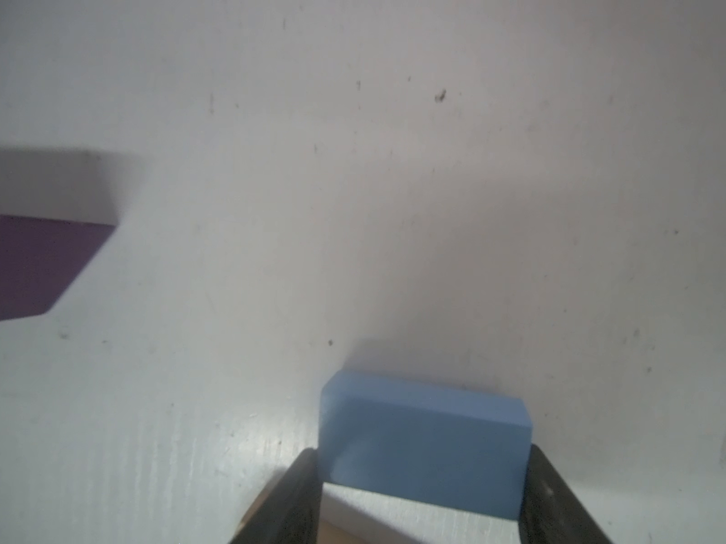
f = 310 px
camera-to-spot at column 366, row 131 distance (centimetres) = 9.3
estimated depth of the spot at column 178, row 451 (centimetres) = 10.7
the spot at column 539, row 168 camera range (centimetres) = 8.7
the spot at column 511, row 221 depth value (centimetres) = 9.0
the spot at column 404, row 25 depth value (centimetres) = 8.9
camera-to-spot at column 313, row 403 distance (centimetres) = 10.1
